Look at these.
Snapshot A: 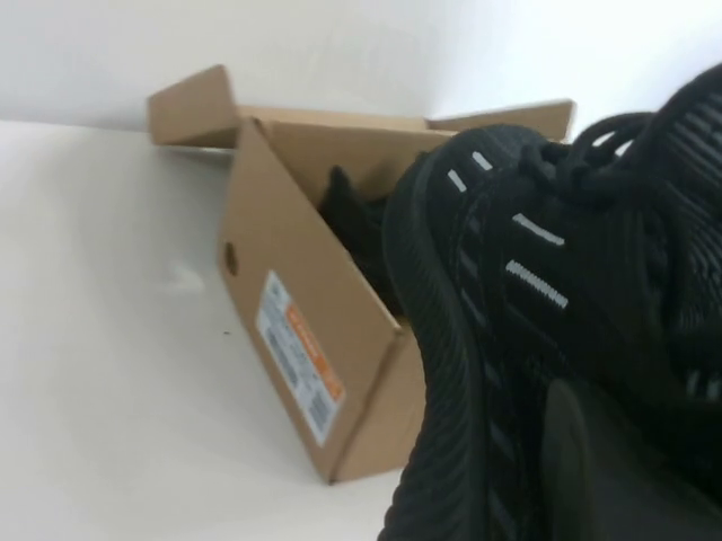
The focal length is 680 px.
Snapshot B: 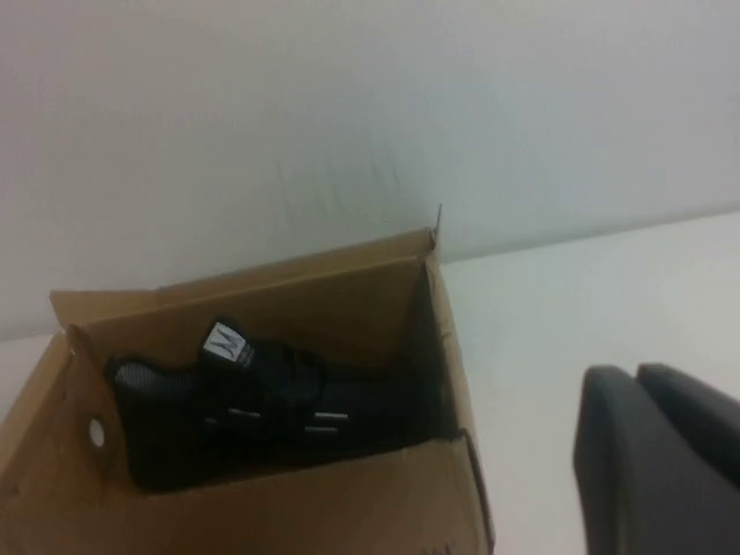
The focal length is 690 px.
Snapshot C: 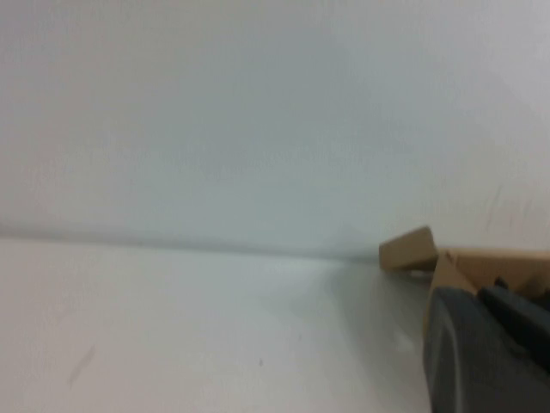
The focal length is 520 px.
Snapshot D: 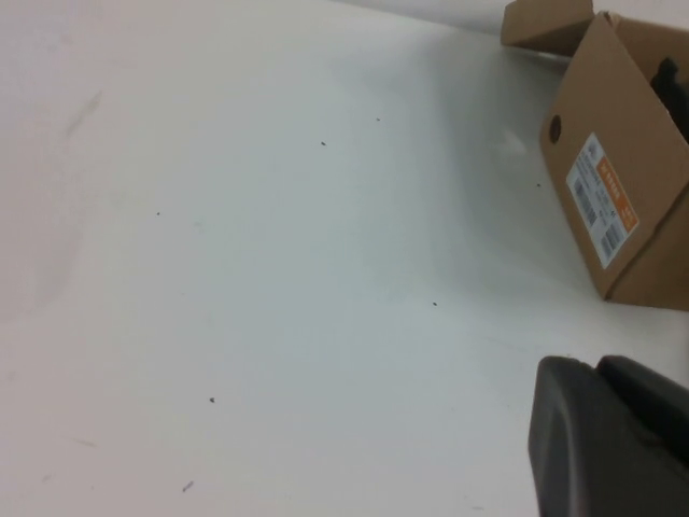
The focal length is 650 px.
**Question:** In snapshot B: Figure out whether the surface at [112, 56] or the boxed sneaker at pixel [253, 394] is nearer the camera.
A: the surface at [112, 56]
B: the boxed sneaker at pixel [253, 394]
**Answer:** B

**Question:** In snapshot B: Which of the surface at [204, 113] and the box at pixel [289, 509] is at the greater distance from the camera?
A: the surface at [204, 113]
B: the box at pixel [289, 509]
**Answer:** A

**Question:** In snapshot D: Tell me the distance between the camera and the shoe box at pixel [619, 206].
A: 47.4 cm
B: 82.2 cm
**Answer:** A

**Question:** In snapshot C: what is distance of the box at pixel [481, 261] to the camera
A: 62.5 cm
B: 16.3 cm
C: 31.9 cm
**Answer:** A

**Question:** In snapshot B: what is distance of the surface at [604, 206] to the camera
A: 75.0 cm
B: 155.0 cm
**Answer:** A

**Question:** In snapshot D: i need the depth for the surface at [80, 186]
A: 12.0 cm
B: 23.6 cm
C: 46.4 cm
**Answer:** C

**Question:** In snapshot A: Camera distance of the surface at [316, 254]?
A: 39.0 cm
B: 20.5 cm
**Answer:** A

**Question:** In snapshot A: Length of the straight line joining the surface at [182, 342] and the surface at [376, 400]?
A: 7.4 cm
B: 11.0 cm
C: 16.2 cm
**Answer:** C

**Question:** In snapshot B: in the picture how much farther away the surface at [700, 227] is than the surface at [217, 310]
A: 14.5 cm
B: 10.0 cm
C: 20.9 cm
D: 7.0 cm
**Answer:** A

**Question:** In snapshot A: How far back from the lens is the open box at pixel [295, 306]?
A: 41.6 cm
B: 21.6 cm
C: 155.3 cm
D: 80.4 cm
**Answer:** A

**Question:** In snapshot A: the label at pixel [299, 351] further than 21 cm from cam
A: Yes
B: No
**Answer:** A

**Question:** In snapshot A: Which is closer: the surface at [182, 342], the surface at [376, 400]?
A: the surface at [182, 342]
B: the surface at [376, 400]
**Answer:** B

